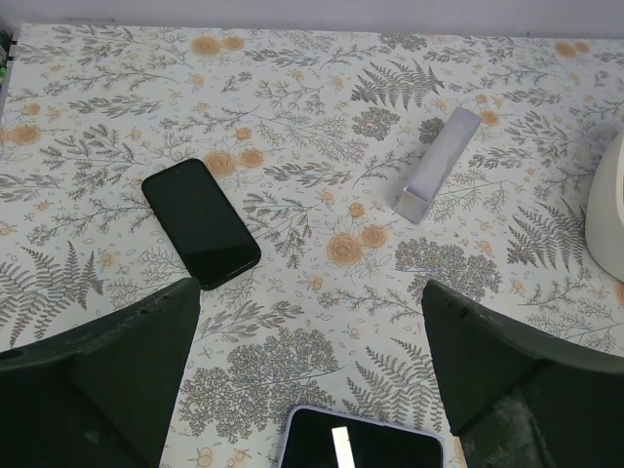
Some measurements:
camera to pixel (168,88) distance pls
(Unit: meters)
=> Approx. 0.497 m
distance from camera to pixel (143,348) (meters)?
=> Approx. 0.100 m
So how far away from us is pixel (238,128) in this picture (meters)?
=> Approx. 0.485 m
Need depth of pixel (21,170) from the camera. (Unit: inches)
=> Approx. 16.5 in
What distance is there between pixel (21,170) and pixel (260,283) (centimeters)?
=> Approx. 29.6 cm
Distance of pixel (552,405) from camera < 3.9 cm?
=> No
